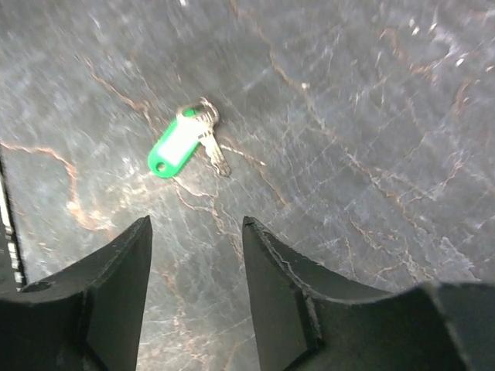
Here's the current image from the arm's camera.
A ruler laid along the green tag would read about 0.04 meters.
The estimated depth of the green tag from the camera is 0.21 meters.
The key seen at (203, 121) lies at roughly 0.21 meters from the camera.
